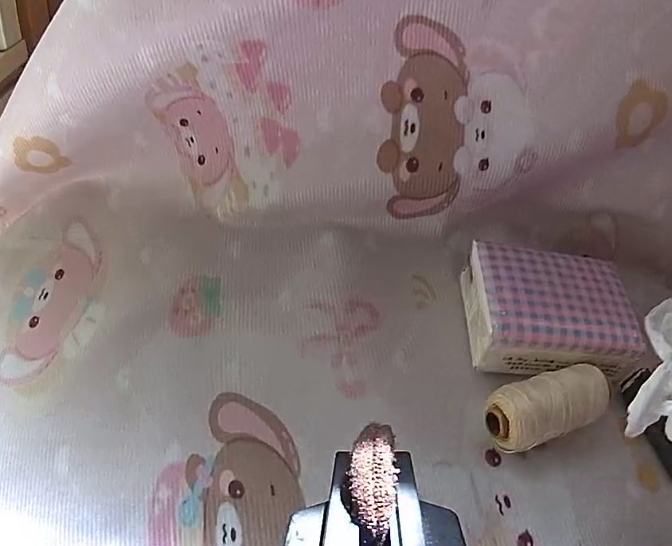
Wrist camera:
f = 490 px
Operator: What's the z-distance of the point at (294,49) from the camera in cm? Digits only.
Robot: 17.7
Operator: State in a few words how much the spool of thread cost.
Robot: Can't tell from the photo.
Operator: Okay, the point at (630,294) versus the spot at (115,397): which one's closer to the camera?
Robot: spot at (115,397)
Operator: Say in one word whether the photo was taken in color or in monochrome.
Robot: Color
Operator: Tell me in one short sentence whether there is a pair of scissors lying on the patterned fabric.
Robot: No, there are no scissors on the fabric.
